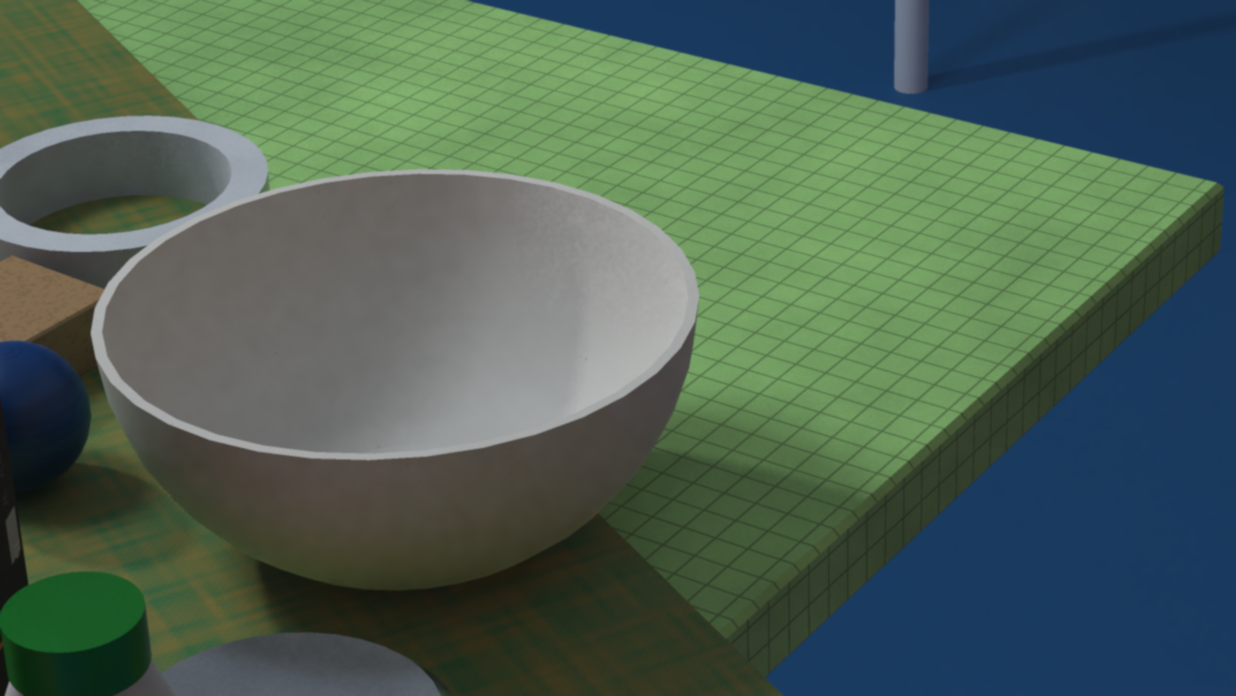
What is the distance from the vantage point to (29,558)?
0.863 metres

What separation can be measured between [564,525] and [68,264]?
235 millimetres

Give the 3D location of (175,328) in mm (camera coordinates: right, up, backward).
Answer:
(-125, 6, -883)

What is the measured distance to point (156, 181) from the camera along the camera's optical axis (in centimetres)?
105.6

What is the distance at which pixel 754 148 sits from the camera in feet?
3.544

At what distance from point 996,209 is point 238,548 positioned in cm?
32.3

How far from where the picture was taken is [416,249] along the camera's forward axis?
0.918 meters

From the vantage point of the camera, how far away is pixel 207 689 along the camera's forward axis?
2.446 feet

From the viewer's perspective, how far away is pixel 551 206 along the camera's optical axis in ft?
2.962

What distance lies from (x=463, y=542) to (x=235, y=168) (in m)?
0.262

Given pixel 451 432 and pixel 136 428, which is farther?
pixel 451 432

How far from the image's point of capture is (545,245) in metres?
0.907

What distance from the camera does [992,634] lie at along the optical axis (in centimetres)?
193.5

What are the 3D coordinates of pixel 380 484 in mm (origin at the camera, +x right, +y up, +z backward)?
(-59, -34, -776)

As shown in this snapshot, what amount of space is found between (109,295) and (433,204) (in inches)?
4.29

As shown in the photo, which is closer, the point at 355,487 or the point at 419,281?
the point at 355,487

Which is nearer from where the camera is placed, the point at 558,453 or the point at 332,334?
the point at 558,453
